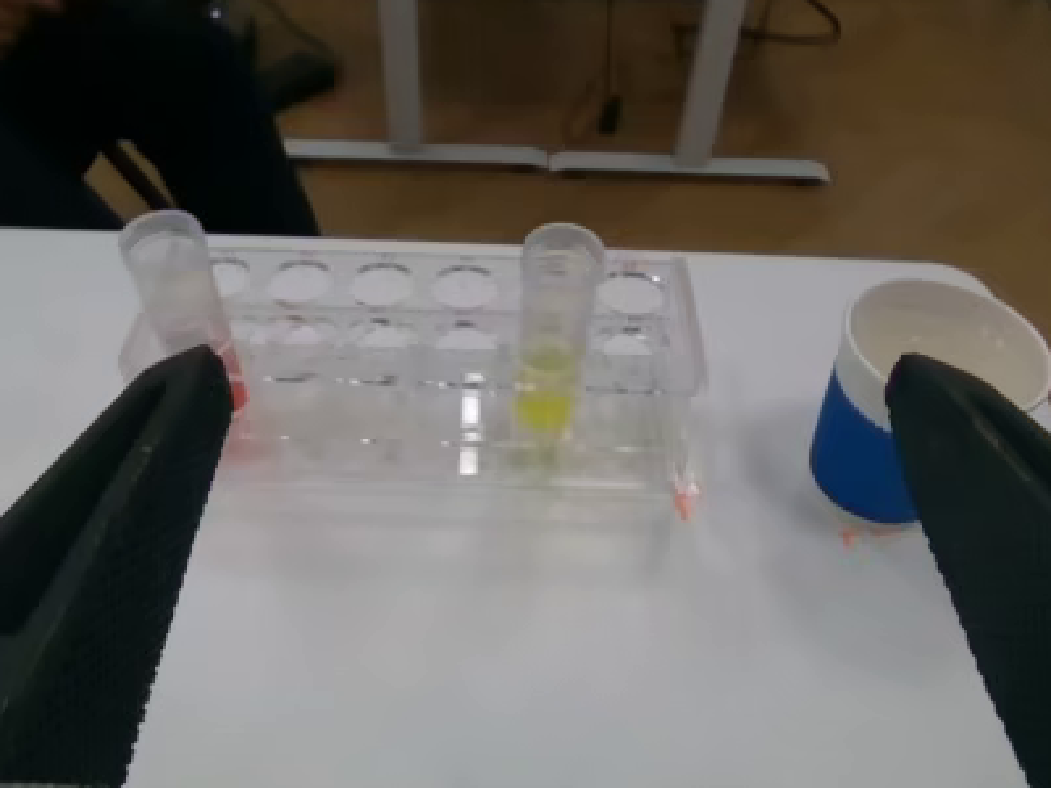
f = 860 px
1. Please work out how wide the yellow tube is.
2.6 centimetres
